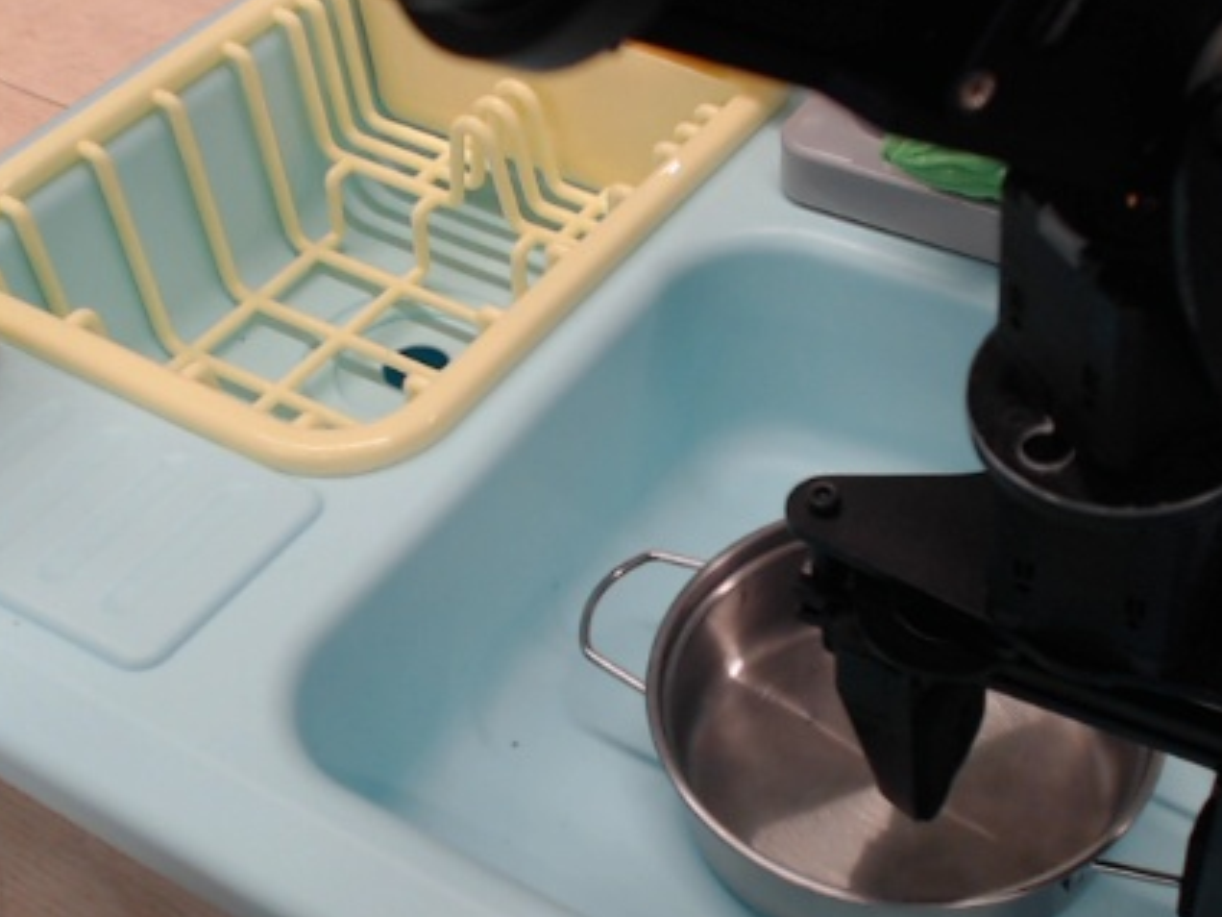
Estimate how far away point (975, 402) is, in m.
0.23
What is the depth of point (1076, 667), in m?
0.25
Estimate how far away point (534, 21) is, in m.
0.13
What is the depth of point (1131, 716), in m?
0.27
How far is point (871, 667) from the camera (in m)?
0.28
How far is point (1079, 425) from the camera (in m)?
0.22
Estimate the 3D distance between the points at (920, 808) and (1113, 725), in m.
0.05
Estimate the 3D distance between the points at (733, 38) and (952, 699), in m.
0.17
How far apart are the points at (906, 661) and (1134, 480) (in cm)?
7.3
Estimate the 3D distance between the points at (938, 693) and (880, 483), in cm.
3.5
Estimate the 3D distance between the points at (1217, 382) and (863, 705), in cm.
10.7
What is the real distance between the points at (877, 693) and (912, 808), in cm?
3.7
